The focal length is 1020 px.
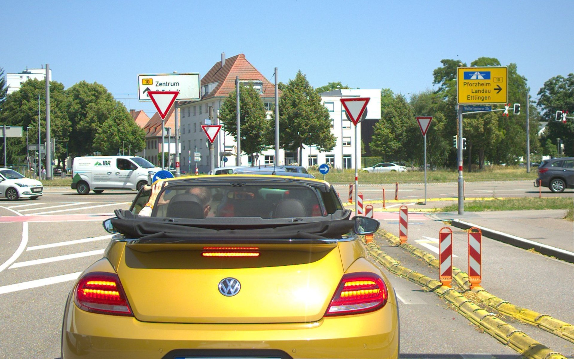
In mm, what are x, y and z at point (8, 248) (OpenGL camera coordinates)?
(-5278, -1379, -19526)

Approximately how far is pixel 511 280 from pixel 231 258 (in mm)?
9358

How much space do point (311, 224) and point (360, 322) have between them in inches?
50.7

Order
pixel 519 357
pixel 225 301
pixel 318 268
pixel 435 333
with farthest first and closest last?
pixel 435 333
pixel 519 357
pixel 318 268
pixel 225 301

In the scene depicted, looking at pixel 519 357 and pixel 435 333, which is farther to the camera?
pixel 435 333

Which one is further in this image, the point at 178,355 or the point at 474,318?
the point at 474,318

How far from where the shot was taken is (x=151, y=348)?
190 inches

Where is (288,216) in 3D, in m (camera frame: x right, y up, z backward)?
(0.02, -0.25, -6.29)

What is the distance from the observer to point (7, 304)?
451 inches

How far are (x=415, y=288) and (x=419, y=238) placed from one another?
9416mm

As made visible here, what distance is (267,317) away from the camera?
4.88 metres

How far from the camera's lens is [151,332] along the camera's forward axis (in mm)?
4937

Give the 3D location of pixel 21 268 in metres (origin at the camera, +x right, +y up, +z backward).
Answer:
(-4.00, -1.40, -15.58)

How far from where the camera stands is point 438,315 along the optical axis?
34.4ft

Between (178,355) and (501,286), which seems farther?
(501,286)

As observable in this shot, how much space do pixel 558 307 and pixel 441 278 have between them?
2939 mm

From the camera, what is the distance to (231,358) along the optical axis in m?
4.80

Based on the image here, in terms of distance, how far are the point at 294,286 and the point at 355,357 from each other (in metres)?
0.46

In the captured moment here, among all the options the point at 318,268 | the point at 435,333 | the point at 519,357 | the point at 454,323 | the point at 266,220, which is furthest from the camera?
the point at 454,323

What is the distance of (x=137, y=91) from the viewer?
30053 millimetres

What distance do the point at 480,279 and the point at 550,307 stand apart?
124cm

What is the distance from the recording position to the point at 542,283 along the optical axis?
13.4 metres

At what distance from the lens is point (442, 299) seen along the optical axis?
38.5 ft
